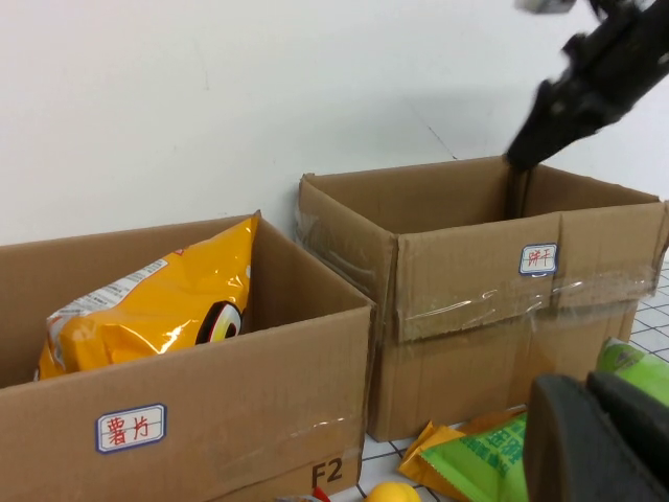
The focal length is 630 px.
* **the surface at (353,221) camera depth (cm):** 49.7
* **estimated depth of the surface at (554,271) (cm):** 52.5
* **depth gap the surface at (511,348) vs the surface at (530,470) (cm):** 44.2
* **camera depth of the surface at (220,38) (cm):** 52.9
